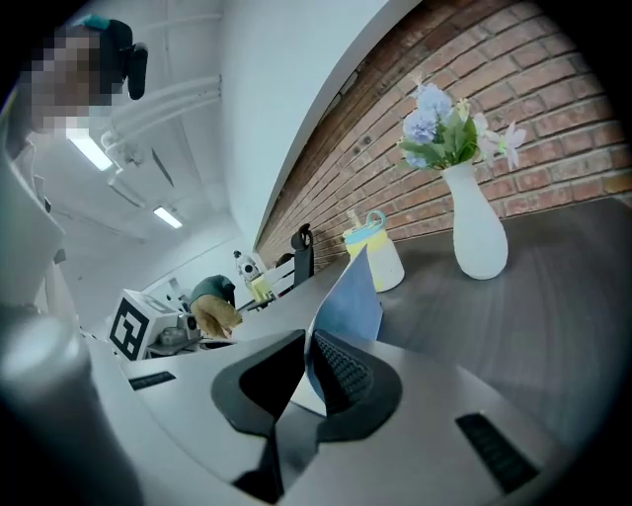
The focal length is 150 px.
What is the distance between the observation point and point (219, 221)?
395.0 centimetres

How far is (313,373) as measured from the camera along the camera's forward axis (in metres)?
0.10

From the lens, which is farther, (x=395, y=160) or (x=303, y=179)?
(x=303, y=179)

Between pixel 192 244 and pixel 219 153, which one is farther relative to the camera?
pixel 192 244

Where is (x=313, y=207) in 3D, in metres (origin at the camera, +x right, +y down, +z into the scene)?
(0.003, -0.356, 1.038)

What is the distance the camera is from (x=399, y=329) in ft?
0.71

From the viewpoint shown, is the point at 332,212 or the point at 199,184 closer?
the point at 332,212

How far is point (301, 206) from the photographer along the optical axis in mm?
1155

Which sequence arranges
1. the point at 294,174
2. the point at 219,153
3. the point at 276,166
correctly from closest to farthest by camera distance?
the point at 276,166, the point at 294,174, the point at 219,153

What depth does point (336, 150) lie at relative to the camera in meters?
0.64

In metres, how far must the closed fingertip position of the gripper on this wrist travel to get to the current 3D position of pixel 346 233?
0.31

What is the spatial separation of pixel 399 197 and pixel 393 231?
6.40 inches

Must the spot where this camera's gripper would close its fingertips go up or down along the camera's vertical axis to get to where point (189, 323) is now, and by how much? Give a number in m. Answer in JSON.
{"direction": "down", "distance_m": 0.032}

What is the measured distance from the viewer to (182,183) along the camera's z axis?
7.191ft

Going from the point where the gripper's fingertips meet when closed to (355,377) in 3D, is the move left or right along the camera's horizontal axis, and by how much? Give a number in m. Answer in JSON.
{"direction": "right", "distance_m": 0.029}

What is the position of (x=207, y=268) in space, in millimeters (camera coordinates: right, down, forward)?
(-3003, 335, 3737)

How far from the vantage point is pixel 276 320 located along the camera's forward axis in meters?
0.52

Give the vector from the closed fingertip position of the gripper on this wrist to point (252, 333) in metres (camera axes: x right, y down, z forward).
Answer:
(-0.223, 0.239, 0.400)

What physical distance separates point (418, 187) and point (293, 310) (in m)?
0.64

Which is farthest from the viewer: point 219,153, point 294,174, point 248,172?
point 219,153

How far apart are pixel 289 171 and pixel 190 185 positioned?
2.91m

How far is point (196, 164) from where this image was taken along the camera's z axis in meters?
2.02

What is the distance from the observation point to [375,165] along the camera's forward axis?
53.4 cm

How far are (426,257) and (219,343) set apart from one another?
51.1cm

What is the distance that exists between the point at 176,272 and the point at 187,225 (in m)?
1.40

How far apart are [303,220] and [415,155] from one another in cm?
111.1

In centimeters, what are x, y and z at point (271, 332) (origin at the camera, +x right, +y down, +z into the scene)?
(-13.7, 24.9, 44.7)
